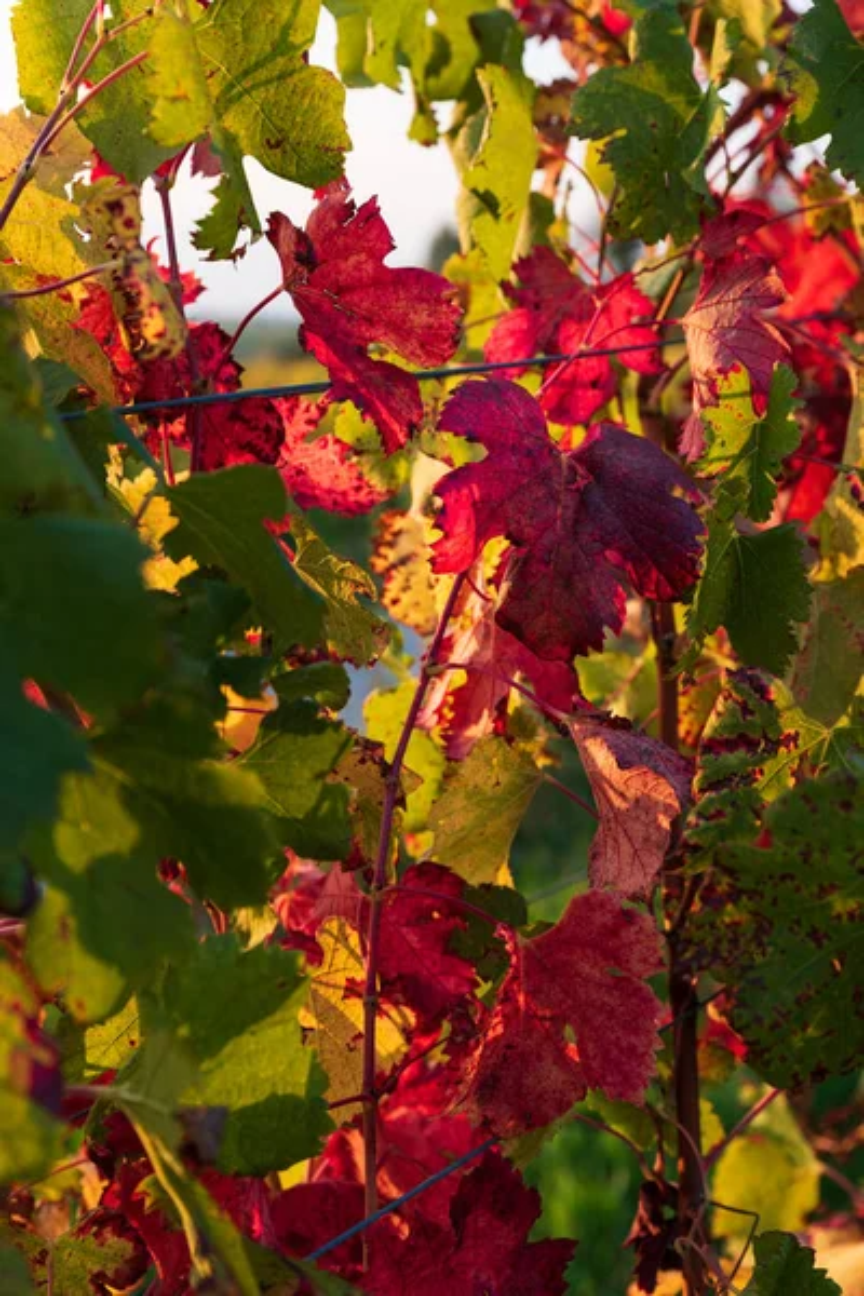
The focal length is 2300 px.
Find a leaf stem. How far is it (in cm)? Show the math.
Pixel: (379, 901)
Endpoints: (366, 1212), (456, 577)
Apparent span = √((456 − 366)² + (1212 − 577)²) = 641 px
True span ≈ 28.7 cm
Depth = focal length × true span ÷ apparent span = 2300 × 28.7 ÷ 641 = 103.0 cm
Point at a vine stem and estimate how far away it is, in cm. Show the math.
Pixel: (679, 999)
Endpoints: (659, 603), (698, 1290)
Apparent span = √((698 − 659)² + (1290 − 603)²) = 688 px
True span ≈ 34.9 cm
Depth = focal length × true span ÷ apparent span = 2300 × 34.9 ÷ 688 = 116.7 cm
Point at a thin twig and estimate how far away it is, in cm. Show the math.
Pixel: (189, 335)
Endpoints: (165, 178), (193, 471)
Apparent span = √((193 − 165)² + (471 − 178)²) = 294 px
True span ≈ 12.9 cm
Depth = focal length × true span ÷ apparent span = 2300 × 12.9 ÷ 294 = 100.9 cm
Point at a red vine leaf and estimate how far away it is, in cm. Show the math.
Pixel: (564, 519)
Endpoints: (441, 415), (677, 597)
Apparent span = √((677 − 441)² + (597 − 415)²) = 298 px
True span ≈ 13.0 cm
Depth = focal length × true span ÷ apparent span = 2300 × 13.0 ÷ 298 = 100.3 cm
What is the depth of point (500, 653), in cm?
108.5
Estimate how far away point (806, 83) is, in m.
1.121
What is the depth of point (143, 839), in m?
0.765
